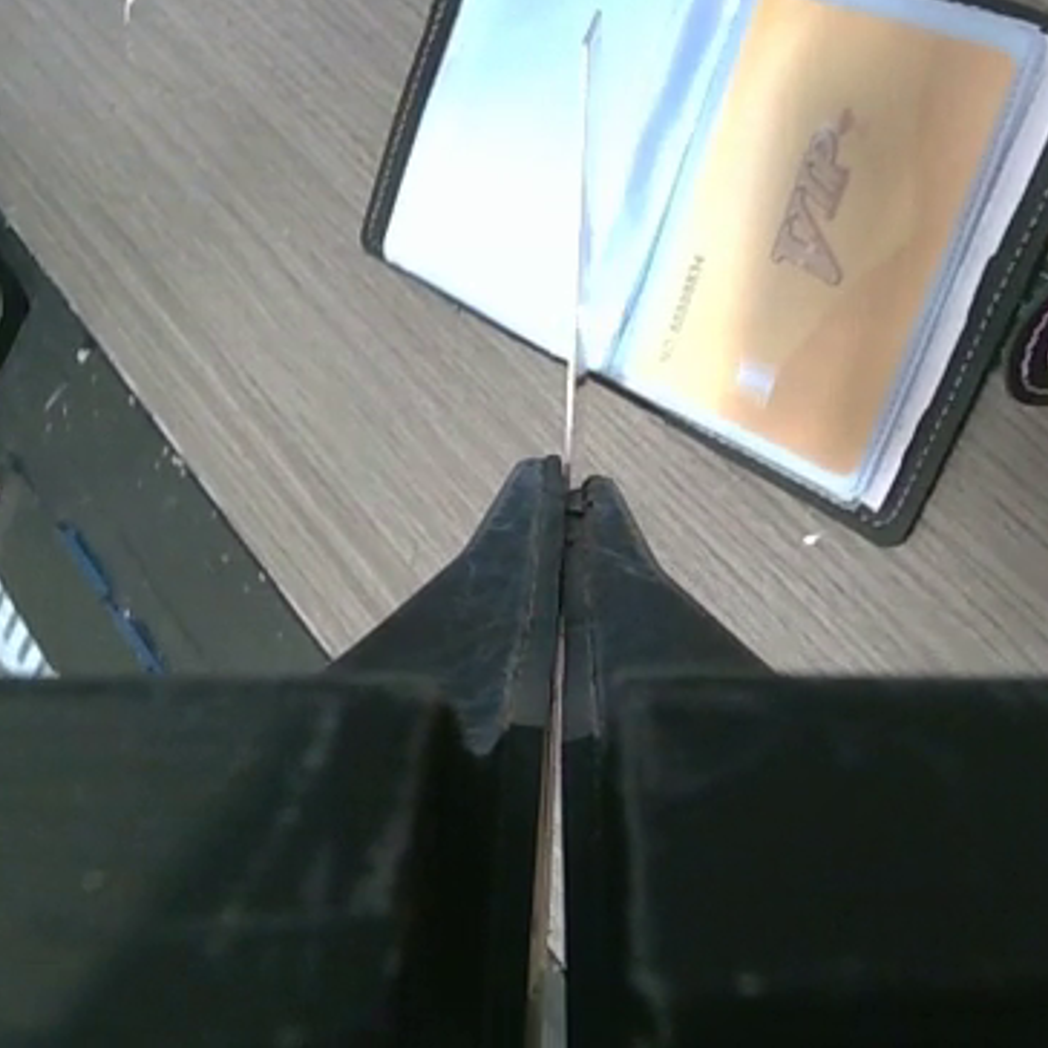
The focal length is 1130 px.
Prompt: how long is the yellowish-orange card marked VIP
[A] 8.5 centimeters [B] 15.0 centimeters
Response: [A] 8.5 centimeters

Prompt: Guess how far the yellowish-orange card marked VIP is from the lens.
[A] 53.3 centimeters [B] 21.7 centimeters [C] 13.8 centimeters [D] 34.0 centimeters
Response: [B] 21.7 centimeters

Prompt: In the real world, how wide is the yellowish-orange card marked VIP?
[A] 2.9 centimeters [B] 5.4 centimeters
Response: [B] 5.4 centimeters

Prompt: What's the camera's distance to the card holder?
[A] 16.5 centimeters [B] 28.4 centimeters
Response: [A] 16.5 centimeters

